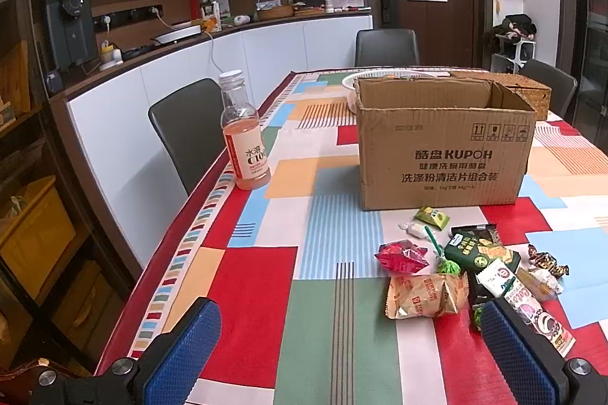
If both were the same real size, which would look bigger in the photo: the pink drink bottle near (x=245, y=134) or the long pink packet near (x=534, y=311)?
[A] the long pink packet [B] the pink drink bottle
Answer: A
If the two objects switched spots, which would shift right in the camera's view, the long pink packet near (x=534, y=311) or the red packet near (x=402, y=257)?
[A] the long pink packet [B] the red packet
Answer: B
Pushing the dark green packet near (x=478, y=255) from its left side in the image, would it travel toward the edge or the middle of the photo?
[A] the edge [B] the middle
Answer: A
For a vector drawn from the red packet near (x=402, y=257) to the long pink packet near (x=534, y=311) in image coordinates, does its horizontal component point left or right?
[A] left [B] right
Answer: B
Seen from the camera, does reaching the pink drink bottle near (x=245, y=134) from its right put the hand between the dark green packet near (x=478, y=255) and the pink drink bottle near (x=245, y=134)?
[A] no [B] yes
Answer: B
